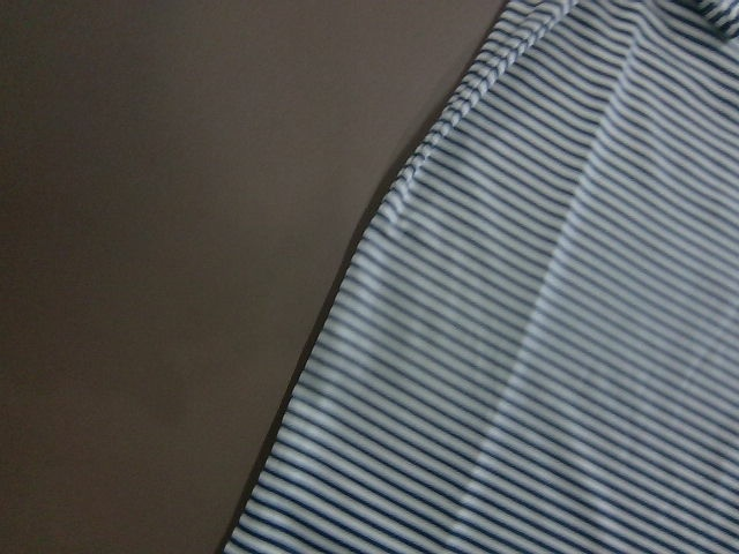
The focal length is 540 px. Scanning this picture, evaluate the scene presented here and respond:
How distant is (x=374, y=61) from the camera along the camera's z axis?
0.727ft

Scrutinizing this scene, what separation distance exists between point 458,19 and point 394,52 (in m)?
0.033

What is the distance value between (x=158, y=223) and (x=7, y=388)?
0.266 ft

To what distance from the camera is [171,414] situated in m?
0.204

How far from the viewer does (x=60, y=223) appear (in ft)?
0.663

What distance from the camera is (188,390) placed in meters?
0.206

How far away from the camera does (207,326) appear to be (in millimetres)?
208

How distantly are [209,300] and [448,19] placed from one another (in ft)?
0.505

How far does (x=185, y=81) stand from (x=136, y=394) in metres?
0.122

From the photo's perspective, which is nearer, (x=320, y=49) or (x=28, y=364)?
(x=28, y=364)

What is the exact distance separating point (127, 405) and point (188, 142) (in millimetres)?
103

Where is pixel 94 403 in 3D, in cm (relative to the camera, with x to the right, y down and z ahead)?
(-10.3, 4.6, 20.0)

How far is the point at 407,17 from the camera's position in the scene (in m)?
0.224

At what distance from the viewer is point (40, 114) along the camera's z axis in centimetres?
20.2

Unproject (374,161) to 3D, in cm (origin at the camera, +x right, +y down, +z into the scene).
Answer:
(0.2, -4.9, 22.1)

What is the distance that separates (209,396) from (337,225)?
0.274ft

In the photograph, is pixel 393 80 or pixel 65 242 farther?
pixel 393 80

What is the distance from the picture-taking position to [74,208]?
203 millimetres

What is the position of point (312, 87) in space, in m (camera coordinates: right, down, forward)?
(-0.023, -0.078, 0.217)

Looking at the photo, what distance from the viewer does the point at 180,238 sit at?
0.208 m
